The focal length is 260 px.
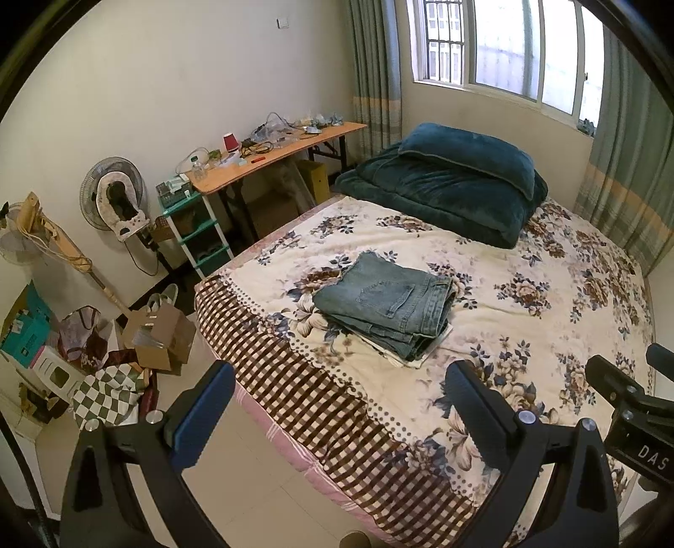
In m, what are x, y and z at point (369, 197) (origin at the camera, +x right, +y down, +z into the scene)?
(0.149, -0.424, 1.199)

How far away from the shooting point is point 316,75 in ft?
5.102

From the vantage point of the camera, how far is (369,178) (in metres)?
1.213

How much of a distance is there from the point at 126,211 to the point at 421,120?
2209 millimetres

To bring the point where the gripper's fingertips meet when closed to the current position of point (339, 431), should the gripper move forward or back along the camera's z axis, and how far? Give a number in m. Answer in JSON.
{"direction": "forward", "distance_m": 0.423}

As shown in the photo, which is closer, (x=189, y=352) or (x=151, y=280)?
(x=189, y=352)

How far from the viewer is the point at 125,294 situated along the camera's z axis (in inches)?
54.41

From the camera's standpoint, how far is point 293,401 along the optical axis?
0.609 m

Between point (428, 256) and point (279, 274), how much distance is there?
55.6cm

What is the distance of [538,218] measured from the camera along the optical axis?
1.018m

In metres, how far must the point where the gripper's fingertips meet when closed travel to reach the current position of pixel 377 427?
0.528

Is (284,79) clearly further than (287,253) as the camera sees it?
Yes

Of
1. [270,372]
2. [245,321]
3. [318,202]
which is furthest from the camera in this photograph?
[318,202]

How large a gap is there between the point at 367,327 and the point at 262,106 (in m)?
1.715

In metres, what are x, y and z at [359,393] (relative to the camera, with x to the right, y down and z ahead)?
(0.054, 0.275, 0.615)

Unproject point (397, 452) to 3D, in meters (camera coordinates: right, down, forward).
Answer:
(0.139, 0.394, 0.503)

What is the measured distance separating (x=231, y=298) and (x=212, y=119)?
1.280 m

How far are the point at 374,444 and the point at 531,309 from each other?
2.257 ft

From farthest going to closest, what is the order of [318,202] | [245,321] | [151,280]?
1. [318,202]
2. [151,280]
3. [245,321]

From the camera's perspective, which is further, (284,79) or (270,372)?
(284,79)

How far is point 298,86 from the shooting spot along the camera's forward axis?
1.525m

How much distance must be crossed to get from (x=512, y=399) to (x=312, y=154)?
208.1 centimetres

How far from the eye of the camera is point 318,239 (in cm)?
105.0

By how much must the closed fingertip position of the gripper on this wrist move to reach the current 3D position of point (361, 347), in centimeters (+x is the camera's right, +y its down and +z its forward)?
(6.3, 13.9, 57.0)

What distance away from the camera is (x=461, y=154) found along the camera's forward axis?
38.26 inches

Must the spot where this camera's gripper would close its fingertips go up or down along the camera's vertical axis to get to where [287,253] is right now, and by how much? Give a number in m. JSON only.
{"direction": "up", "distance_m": 0.160}

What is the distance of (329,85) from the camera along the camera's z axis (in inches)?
66.23
